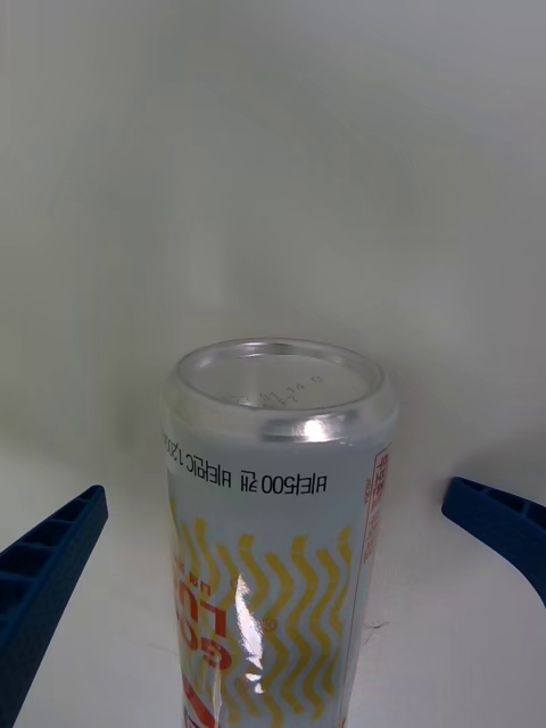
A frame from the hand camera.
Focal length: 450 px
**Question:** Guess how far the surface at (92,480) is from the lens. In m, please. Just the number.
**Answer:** 0.156

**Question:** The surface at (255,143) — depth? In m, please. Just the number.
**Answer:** 0.110

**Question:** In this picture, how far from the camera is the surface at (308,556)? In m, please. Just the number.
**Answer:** 0.087

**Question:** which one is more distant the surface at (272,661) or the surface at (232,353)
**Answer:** surface at (232,353)

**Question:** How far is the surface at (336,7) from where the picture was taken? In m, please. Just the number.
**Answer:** 0.097

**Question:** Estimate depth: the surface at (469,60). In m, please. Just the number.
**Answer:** 0.095

